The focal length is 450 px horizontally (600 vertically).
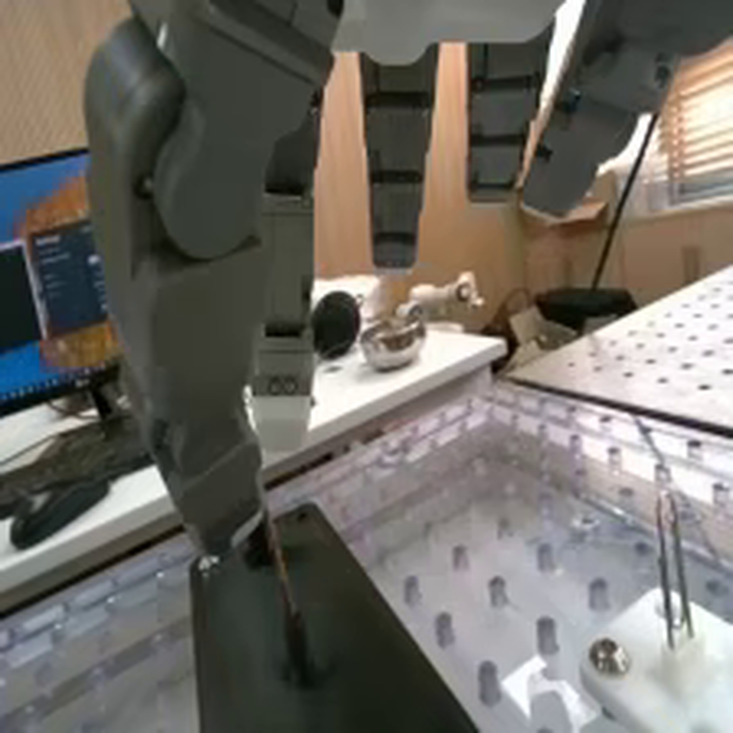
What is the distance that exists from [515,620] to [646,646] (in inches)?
1.67

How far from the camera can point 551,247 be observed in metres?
3.10

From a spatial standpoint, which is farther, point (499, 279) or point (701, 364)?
point (499, 279)

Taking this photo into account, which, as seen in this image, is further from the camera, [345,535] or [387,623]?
[345,535]

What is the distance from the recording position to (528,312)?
106.76 inches

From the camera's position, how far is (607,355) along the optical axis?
35.8 cm

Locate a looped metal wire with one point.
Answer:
(672, 564)

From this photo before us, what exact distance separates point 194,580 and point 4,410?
80.7 cm

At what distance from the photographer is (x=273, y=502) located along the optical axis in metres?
0.29

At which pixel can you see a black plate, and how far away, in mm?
[368,679], 141 mm

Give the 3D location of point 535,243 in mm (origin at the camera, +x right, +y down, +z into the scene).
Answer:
(1181, -659, 3230)

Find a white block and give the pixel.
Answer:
(669, 672)

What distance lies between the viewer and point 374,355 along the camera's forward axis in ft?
2.44

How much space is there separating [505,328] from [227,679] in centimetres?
312.4

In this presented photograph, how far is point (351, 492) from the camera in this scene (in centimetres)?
27.1

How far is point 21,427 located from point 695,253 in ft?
9.58

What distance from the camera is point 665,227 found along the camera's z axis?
8.066 feet

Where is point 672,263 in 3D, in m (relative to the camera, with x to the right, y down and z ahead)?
(1.659, -0.422, 2.451)

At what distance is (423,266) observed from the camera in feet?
9.65

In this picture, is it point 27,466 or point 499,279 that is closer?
point 27,466
